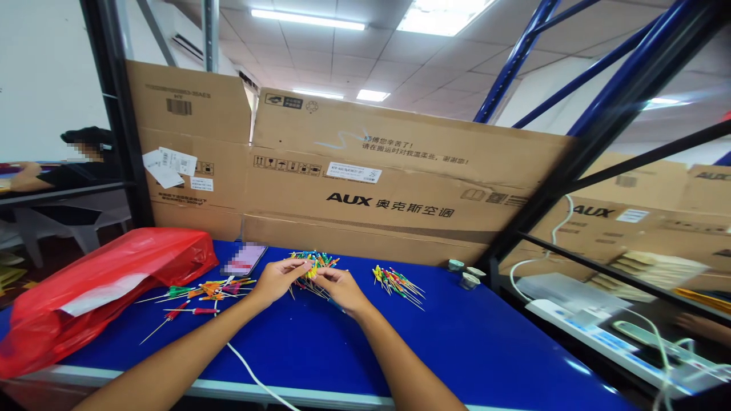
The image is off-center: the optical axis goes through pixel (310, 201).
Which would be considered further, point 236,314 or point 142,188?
point 142,188

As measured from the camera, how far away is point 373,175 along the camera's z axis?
1.654 ft

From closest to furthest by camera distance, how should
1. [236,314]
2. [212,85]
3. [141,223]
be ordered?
[236,314] → [212,85] → [141,223]

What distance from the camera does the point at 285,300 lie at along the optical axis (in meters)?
0.41

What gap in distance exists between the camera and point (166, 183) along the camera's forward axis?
0.54m

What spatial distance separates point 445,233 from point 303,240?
45.8cm

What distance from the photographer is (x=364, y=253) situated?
609mm

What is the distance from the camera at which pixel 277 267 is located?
0.38 metres

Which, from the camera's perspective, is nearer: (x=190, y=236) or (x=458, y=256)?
(x=190, y=236)

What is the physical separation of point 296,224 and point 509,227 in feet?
2.20

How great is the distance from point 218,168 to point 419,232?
2.141ft

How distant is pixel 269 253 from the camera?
22.97 inches

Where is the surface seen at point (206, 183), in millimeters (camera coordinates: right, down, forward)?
(-301, -68, 530)

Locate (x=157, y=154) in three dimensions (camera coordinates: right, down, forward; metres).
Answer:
(-0.411, -0.167, 0.491)

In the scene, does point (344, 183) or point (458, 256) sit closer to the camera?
point (344, 183)

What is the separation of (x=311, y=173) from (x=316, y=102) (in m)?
0.23

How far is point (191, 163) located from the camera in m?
0.50

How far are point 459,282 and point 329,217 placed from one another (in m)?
0.48

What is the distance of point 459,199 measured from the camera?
1.773 feet

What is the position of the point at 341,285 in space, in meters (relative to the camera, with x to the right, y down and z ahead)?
(0.064, 0.222, 0.364)

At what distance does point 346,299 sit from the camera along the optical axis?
1.125 feet

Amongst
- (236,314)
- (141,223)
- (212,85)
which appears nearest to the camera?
(236,314)

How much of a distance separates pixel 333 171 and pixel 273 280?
36.9 cm
